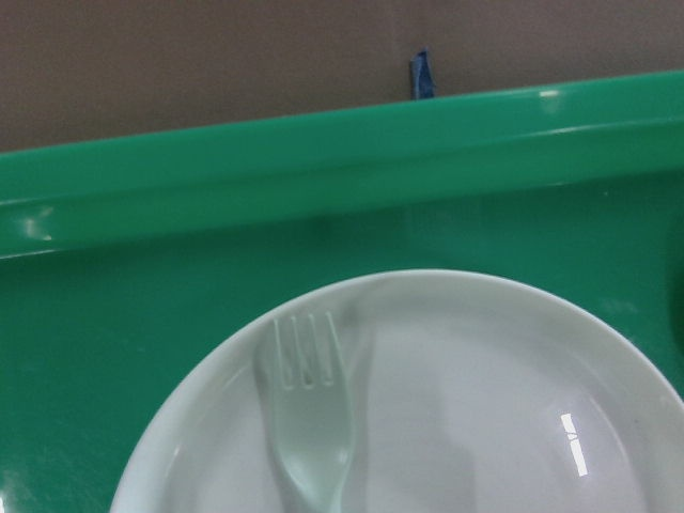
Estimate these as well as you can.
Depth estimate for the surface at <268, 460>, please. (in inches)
6.1 inches, roughly.
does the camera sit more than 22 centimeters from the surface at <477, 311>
no
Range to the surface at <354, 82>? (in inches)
I'd say 6.5 inches.
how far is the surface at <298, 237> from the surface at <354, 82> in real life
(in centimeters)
Approximately 5.5 centimeters.
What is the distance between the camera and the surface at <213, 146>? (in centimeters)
Somewhere near 13.1 centimeters.
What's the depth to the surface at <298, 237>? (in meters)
Roughly 0.163 meters from the viewpoint.
